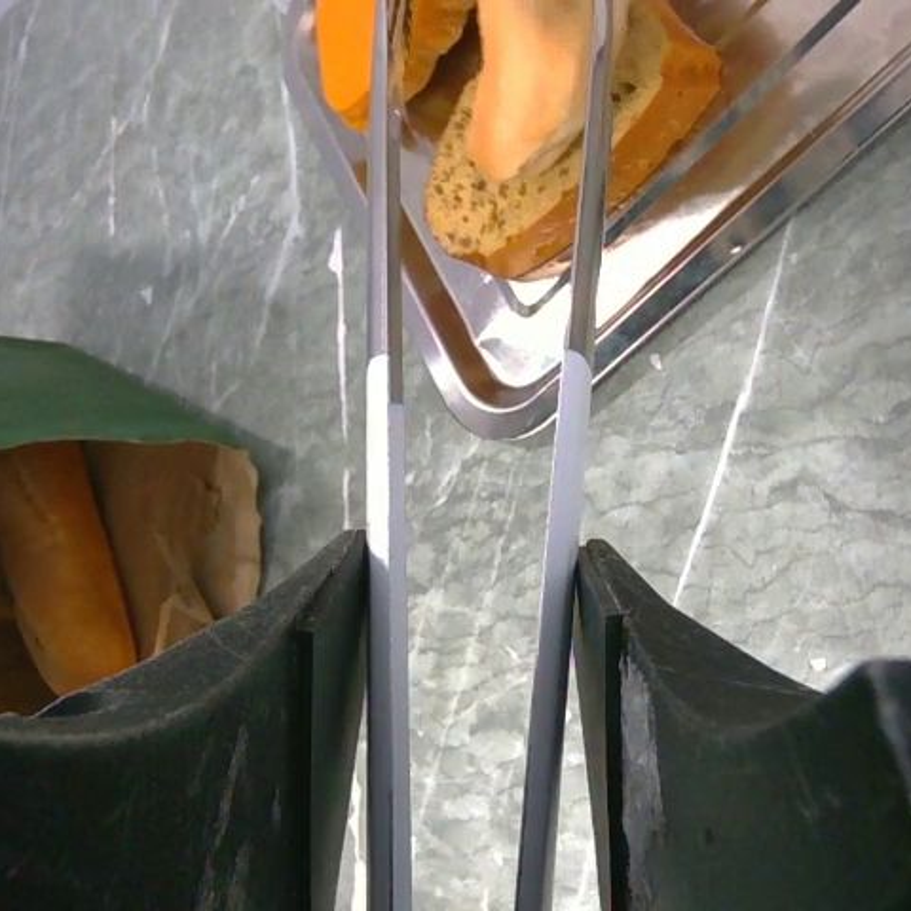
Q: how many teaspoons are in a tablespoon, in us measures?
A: there are 3 teaspoons in a us tablespoon.
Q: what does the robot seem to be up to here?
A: moving bread with tongs
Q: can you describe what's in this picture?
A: a black gripper is holding a pair of metal tongs over a grey-green, marbled-looking surface. at the top, the tongs reach over a shiny metal tray with some orangey-brown, bread-like pieces in it. on the left there's a green and brown paper-like wrapper with a long golden-brown piece inside.
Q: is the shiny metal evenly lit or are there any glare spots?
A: there's some bright glare on the metal, especially inside the tray.
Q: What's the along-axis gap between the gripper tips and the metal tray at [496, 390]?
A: About 141 millimetres.
